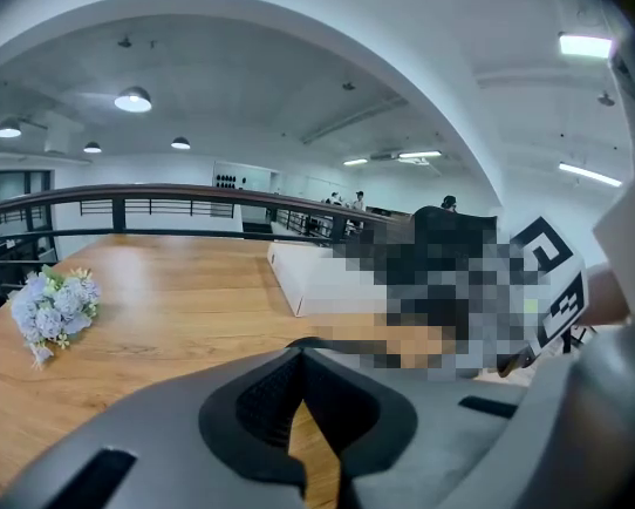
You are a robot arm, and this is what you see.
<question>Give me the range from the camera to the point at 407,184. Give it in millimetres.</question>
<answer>4402 mm</answer>
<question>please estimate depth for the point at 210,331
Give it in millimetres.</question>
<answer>238 mm</answer>
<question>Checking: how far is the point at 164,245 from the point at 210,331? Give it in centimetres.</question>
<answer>49.3 cm</answer>
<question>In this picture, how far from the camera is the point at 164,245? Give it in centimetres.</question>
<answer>51.0 cm</answer>
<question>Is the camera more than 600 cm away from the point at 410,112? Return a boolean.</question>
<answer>false</answer>
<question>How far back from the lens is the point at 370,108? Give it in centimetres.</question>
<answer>293.1 cm</answer>
